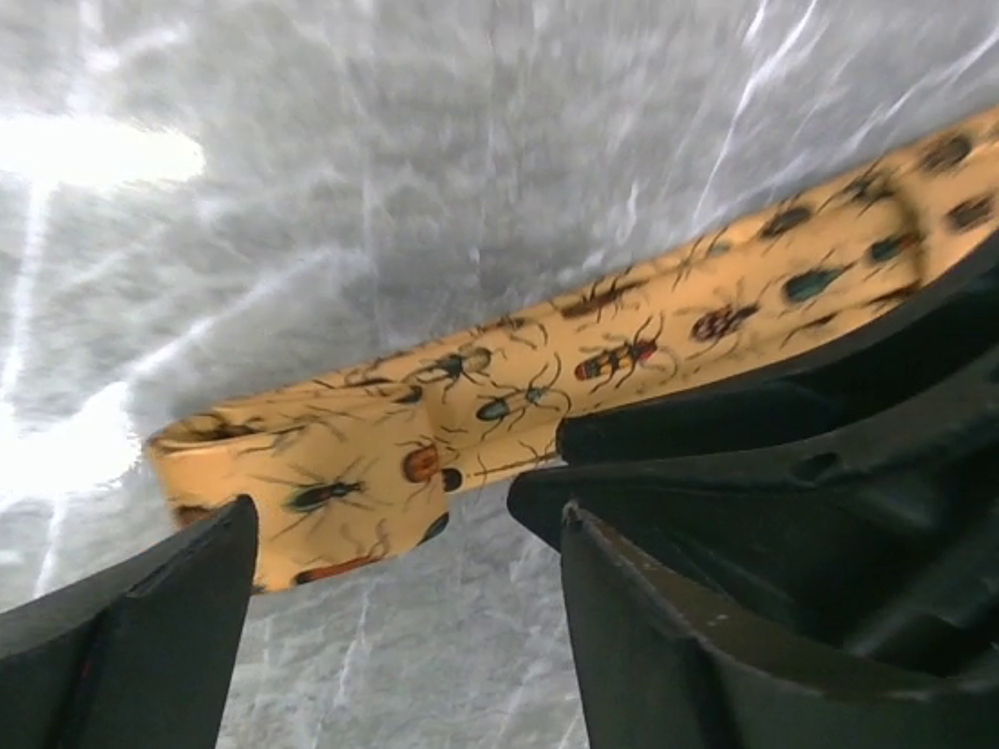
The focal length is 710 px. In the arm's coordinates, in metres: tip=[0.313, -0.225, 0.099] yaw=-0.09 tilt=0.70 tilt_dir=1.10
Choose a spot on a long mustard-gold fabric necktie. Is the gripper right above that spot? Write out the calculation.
Long mustard-gold fabric necktie: pixel (352, 458)
Going straight down, the gripper lands at: (367, 466)
Error right in the image ≈ -0.004 m
Error up in the image ≈ 0.003 m
Image right, in the arm's axes = (cos(yaw), sin(yaw)) = (cos(-0.09), sin(-0.09)) = (0.996, -0.090)
Image up, in the arm's axes = (-sin(yaw), cos(yaw)) = (0.090, 0.996)
Move = error right × image right + error up × image up = -0.004 × (0.996, -0.090) + 0.003 × (0.090, 0.996) = (-0.004, 0.003) m
Target = tip + move = (0.313, -0.225) + (-0.004, 0.003) = (0.309, -0.222) m
Distance to move = √((-0.004)² + 0.003²) = 0.005 m
Lined up (within 0.02 m)? 0.005 < 0.02, so yes
